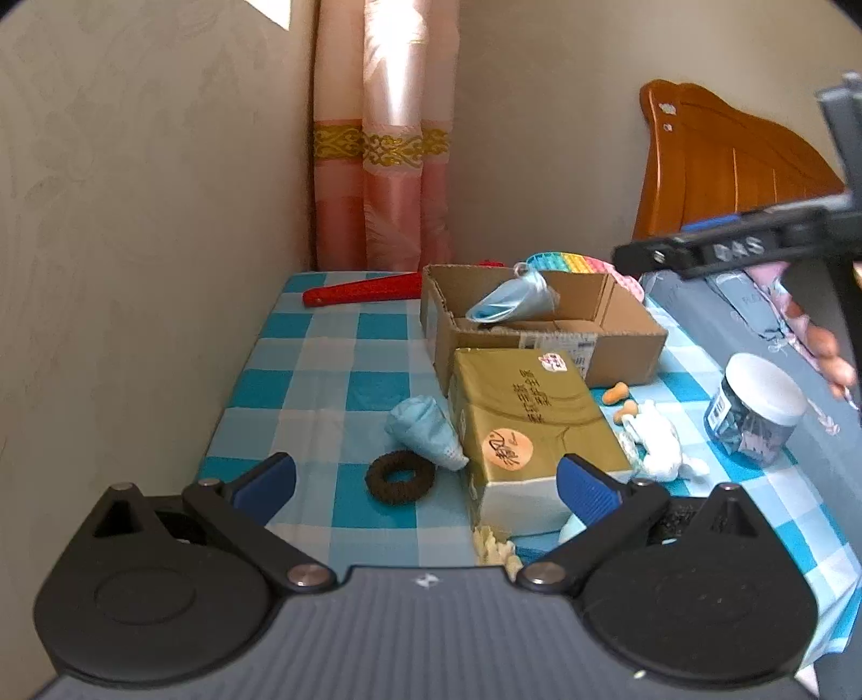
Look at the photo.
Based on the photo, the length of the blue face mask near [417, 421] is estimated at 55 mm.
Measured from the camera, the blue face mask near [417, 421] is 240 mm away.
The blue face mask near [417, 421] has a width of 29 mm.
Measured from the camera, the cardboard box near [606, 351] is 342 mm away.
